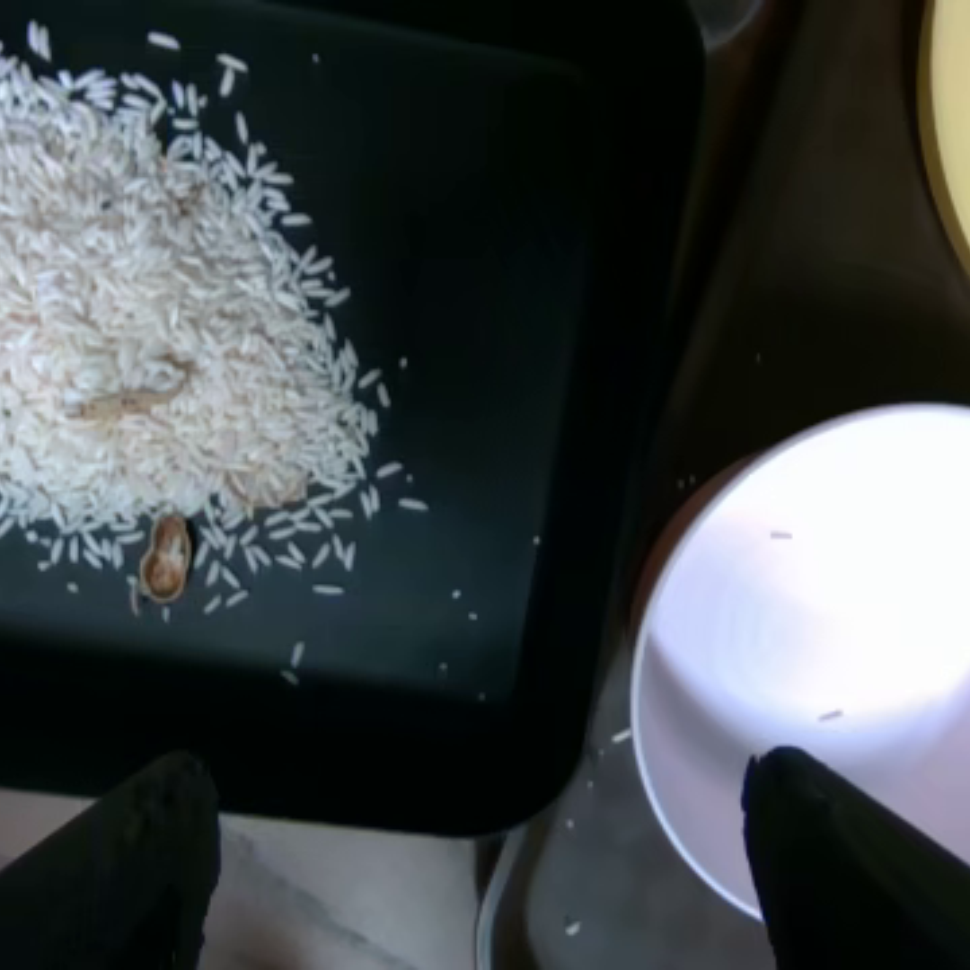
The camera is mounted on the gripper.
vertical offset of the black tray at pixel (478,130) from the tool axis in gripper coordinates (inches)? up by 2.2
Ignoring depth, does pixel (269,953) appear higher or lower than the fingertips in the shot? lower
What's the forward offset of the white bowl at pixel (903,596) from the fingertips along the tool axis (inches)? 4.9
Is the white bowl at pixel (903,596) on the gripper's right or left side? right
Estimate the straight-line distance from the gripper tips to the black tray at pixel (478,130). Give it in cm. 16.3
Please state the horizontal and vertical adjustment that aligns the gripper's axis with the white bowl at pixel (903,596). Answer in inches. right by 4.5 / down by 2.2
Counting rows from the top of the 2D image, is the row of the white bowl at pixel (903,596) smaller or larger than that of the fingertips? smaller
